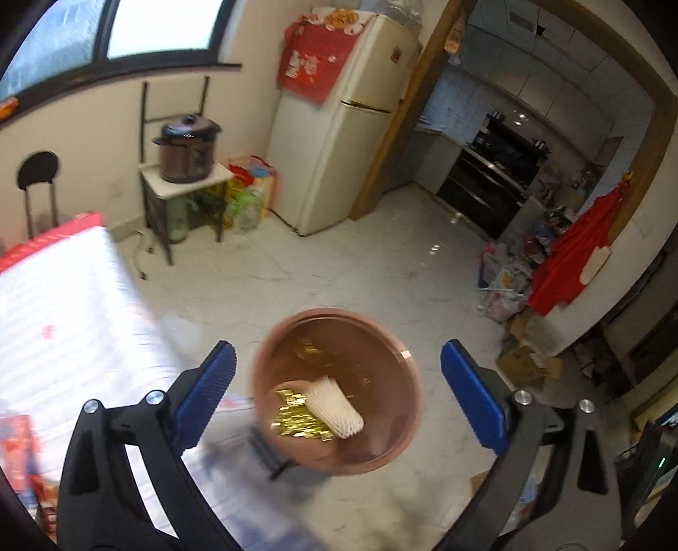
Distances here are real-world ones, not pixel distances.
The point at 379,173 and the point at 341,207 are 0.35 metres apart.
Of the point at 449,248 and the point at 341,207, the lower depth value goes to the point at 341,207.
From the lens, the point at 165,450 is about 0.04 metres away.
